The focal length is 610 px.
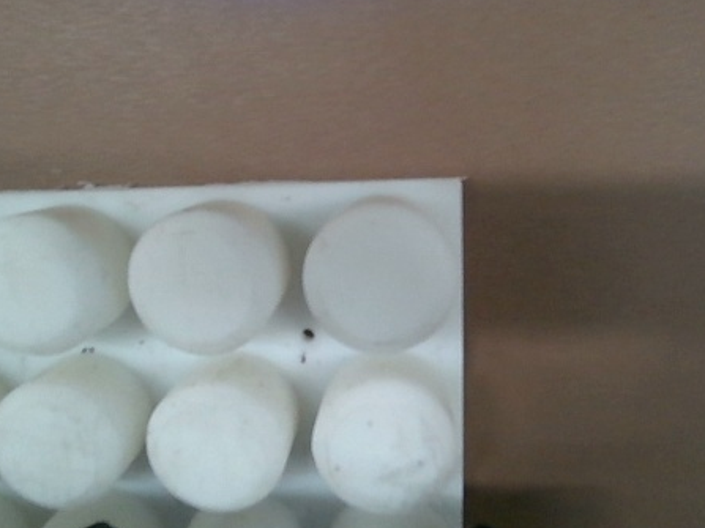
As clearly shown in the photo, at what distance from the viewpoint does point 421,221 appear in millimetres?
99

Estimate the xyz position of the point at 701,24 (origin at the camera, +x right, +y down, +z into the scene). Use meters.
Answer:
(0.066, -0.046, 0.114)

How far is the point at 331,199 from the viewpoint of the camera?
0.114 metres

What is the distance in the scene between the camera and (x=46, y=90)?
0.124 m

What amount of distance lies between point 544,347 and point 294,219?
0.059 meters

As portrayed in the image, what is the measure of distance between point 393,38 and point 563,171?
4.3cm

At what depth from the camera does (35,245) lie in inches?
4.18

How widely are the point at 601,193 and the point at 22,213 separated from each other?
11.0 centimetres

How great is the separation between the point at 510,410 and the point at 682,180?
5.9cm

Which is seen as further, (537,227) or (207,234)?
(537,227)

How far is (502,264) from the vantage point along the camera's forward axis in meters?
0.126

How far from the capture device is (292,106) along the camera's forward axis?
12.2 centimetres

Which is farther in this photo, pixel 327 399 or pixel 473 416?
pixel 473 416

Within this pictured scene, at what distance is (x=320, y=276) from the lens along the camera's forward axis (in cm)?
10.1

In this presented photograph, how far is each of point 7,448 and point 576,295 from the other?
116 millimetres

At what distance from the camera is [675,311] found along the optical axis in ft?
0.412

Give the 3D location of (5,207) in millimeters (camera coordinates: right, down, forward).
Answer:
(-70, -11, 121)

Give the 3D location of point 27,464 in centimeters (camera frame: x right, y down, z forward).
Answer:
(-6.1, 3.8, 11.5)

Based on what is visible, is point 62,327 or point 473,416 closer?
point 62,327

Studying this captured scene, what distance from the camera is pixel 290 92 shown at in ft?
0.398

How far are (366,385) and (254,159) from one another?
51 millimetres
